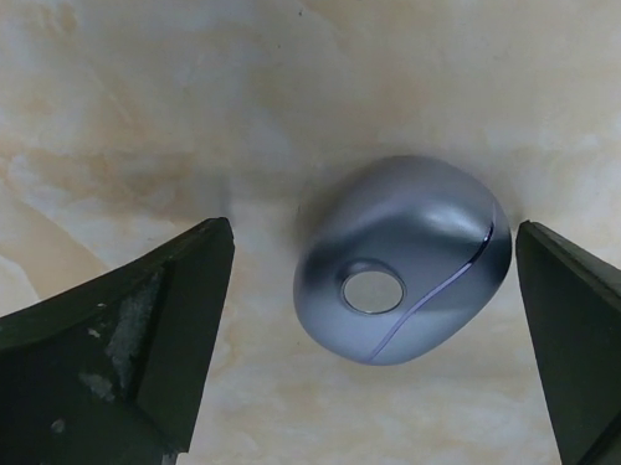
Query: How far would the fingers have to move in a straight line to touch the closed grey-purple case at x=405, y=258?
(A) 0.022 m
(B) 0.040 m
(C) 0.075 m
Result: (A)
